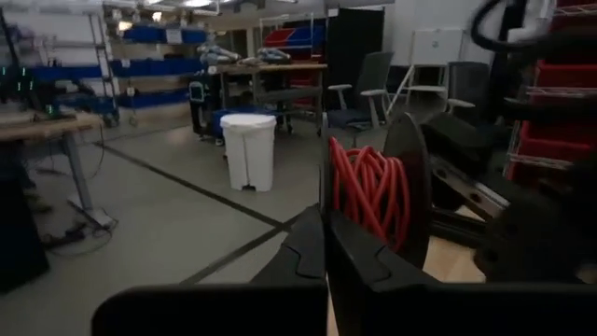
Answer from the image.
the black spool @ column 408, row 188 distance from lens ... 0.13 meters
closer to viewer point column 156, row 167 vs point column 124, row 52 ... point column 156, row 167
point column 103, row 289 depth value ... 1.50 meters
